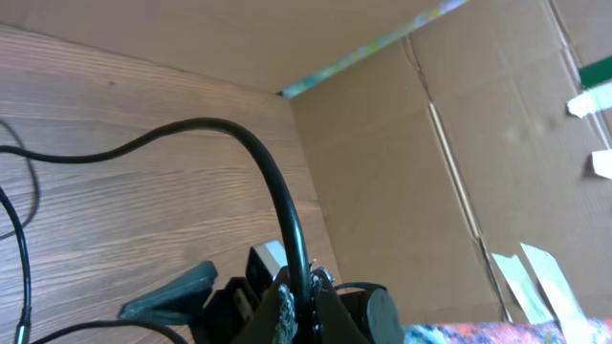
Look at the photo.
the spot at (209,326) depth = 11.3 in.
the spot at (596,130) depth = 27.6 in.
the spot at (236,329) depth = 11.3 in.
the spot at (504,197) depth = 31.3 in.
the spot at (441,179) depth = 34.2 in.
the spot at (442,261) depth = 34.5 in.
